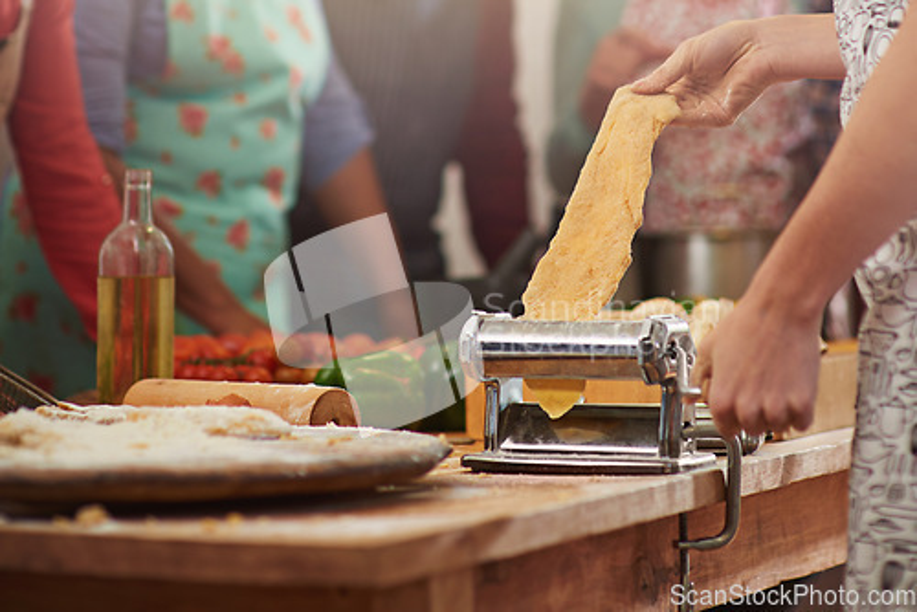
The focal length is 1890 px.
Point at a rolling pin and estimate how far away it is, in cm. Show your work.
Position in the image: (252, 396)
Endpoints: (129, 389), (356, 407)
Size in the image = sqrt((356 - 129)**2 + (407 - 389)**2) = 228 px
True size ~ 22.5 cm
Distance = focal length * true size / size in the image = 1890 * 22.5 / 228 = 186.5 cm
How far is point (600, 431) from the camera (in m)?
1.746
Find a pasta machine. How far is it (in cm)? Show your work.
Position in the image: (595, 422)
Endpoints: (459, 352), (741, 451)
Size in the image = sqrt((741 - 459)**2 + (451 - 352)**2) = 299 px
True size ~ 27.1 cm
Distance = focal length * true size / size in the image = 1890 * 27.1 / 299 = 171.3 cm
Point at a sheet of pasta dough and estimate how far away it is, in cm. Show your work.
Position in the image: (596, 228)
Endpoints: (538, 400), (644, 96)
Size in the image = sqrt((644 - 538)**2 + (400 - 96)**2) = 322 px
True size ~ 30.9 cm
Distance = focal length * true size / size in the image = 1890 * 30.9 / 322 = 181.4 cm
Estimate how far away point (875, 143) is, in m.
1.504
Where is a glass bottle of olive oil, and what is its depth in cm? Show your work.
Position in the image: (134, 295)
Endpoints: (120, 402), (142, 171)
Size in the image = sqrt((142 - 120)**2 + (402 - 171)**2) = 232 px
True size ~ 25.5 cm
Distance = focal length * true size / size in the image = 1890 * 25.5 / 232 = 207.7 cm
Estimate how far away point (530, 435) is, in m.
1.763
